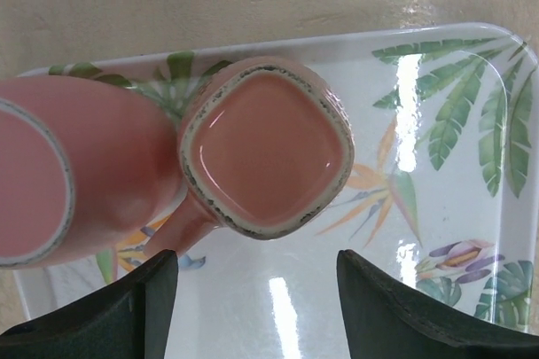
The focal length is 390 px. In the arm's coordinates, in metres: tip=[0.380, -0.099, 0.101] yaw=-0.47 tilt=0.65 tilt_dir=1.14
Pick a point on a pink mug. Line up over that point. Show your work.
Pink mug: at (20, 182)
Going straight down, the gripper lands at: (263, 209)
Gap right in the picture: about -0.075 m
Gap up in the picture: about 0.033 m
Picture right, in the arm's axes = (cos(yaw), sin(yaw)) = (cos(-0.47), sin(-0.47)) = (0.892, -0.453)
Picture up, in the arm's axes = (-sin(yaw), cos(yaw)) = (0.453, 0.892)
Move = gap right * picture right + gap up * picture up = -0.075 * (0.892, -0.453) + 0.033 * (0.453, 0.892) = (-0.052, 0.063) m
Target = tip + move = (0.380, -0.099) + (-0.052, 0.063) = (0.328, -0.036) m
Length of the move = sqrt((-0.052)^2 + 0.063^2) = 0.082 m
Lined up before the move (within 0.02 m)? 0.082 >= 0.02, so no
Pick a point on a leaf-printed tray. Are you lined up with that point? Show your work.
Leaf-printed tray: at (446, 222)
Going straight down, the gripper lands at: (263, 209)
Gap right in the picture: about 0.111 m
Gap up in the picture: about -0.008 m
Picture right, in the arm's axes = (cos(yaw), sin(yaw)) = (cos(-0.47), sin(-0.47)) = (0.892, -0.453)
Picture up, in the arm's axes = (-sin(yaw), cos(yaw)) = (0.453, 0.892)
Move = gap right * picture right + gap up * picture up = 0.111 * (0.892, -0.453) + (-0.008) * (0.453, 0.892) = (0.095, -0.057) m
Target = tip + move = (0.380, -0.099) + (0.095, -0.057) = (0.475, -0.156) m
Length of the move = sqrt(0.095^2 + (-0.057)^2) = 0.111 m
Lined up (within 0.02 m)? 0.111 >= 0.02, so no
